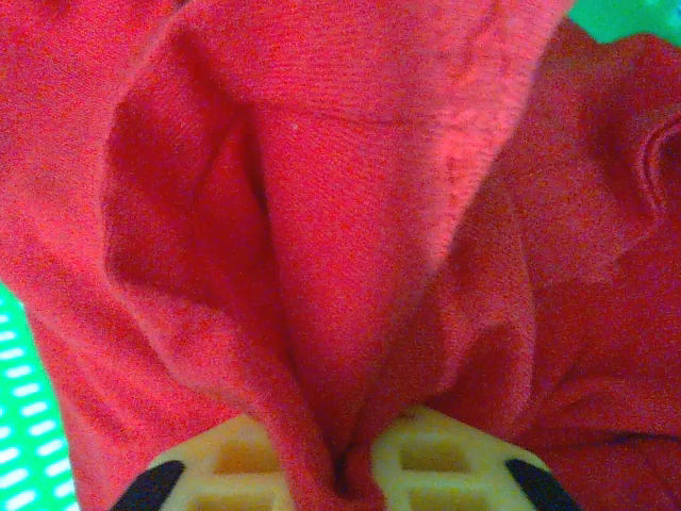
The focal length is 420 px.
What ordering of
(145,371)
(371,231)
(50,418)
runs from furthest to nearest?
(50,418) > (145,371) > (371,231)

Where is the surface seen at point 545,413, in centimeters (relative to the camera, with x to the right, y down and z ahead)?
(5.2, 3.9, 10.3)

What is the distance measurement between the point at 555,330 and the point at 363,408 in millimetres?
61

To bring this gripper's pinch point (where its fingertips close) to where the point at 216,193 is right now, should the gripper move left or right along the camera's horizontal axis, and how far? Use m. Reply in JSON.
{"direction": "left", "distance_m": 0.026}

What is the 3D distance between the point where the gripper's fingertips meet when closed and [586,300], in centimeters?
7.0

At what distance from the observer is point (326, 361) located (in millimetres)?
71

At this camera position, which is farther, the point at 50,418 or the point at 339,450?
the point at 50,418

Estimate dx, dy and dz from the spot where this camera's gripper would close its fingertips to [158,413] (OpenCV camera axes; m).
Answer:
(-0.041, 0.000, 0.000)

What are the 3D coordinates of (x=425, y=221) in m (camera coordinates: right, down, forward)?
(0.014, -0.006, 0.067)

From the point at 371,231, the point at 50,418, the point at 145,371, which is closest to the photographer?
the point at 371,231

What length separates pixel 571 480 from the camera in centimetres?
10.1

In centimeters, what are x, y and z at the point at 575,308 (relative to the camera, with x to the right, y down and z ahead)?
(6.2, 1.3, 10.8)

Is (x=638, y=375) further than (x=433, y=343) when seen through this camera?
Yes

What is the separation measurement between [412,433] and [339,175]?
4.5cm

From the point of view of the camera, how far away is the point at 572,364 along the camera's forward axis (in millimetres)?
106

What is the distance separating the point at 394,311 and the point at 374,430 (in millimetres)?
21

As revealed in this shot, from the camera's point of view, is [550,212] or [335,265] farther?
[550,212]

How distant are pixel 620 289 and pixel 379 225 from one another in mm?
82

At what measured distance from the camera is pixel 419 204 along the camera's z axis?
0.067 meters

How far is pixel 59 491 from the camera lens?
0.187m

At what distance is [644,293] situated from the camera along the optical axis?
0.356ft

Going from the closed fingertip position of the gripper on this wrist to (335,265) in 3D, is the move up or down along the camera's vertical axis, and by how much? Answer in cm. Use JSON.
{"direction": "up", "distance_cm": 3.4}

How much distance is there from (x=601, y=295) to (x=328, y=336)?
8.1cm

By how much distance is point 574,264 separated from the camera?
107mm

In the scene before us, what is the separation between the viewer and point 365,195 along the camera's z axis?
0.216ft

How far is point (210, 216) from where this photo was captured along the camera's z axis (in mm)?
85

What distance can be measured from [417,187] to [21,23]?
111 millimetres
